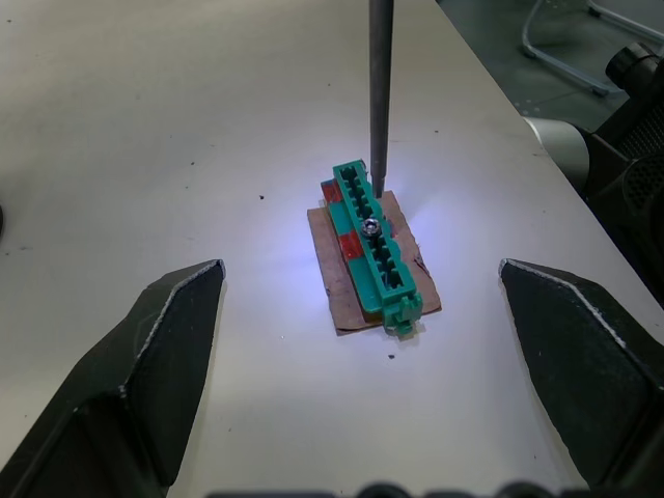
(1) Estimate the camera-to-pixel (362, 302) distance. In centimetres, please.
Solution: 10.3 cm
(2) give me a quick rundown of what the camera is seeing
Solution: A green plastic part with a slotted top and some red patches sits on a piece of brown cardboard on a pale tabletop. A dark rod comes down next to it, and black gripper fingers frame it on the left and right. There are small dark specks on the table, and some black equipment at the right edge.
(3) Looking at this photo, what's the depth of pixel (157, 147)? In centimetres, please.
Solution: 15.2 cm
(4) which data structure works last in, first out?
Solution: a stack
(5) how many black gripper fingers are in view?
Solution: two
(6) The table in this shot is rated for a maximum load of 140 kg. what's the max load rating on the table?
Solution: The table is rated for a maximum load of 140 kg.
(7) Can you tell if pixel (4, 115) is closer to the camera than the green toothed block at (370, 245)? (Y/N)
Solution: N
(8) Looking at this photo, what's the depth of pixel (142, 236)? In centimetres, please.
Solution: 12.9 cm
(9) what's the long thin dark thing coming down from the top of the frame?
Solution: a dark metal rod
